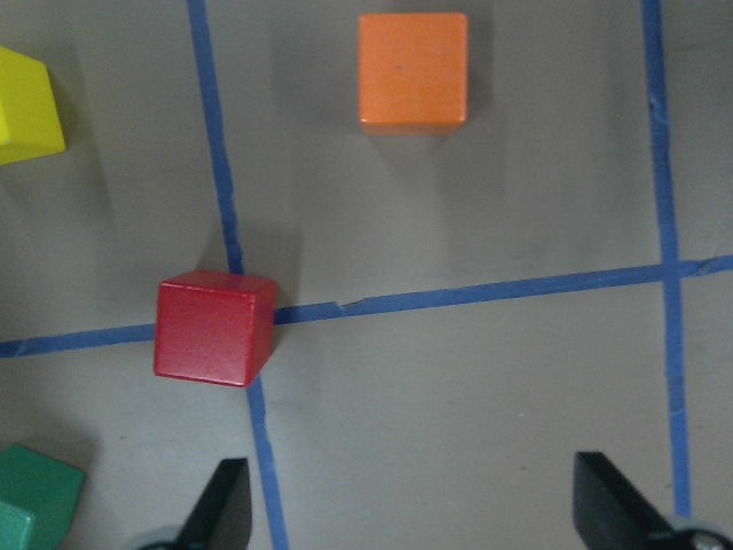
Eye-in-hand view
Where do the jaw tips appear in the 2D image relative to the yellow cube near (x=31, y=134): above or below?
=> Below.
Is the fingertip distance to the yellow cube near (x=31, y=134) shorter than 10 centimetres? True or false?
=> False.
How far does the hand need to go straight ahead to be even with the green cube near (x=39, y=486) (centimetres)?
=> 13.3 centimetres.
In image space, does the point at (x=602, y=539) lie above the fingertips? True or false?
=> False.
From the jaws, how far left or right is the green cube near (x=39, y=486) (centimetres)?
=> Left: 20.0 centimetres.
